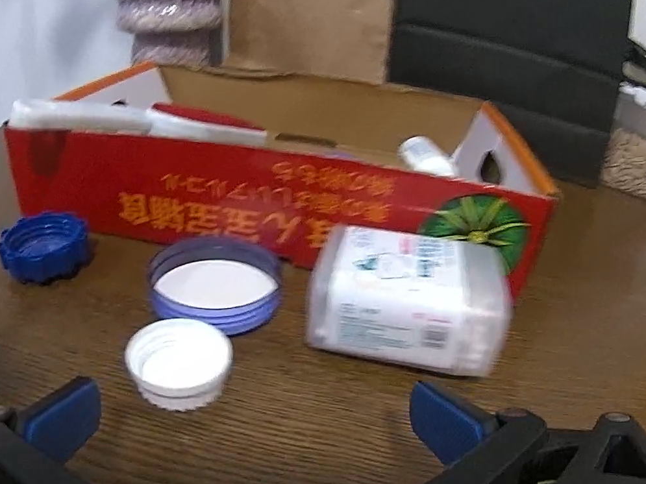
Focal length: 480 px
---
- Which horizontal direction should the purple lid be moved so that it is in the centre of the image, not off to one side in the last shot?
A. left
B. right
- B. right
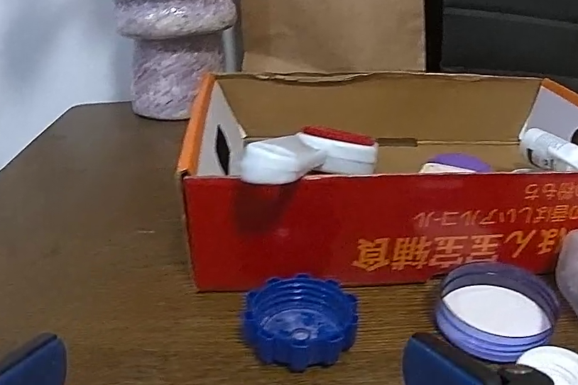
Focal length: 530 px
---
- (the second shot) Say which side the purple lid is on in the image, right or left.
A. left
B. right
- B. right
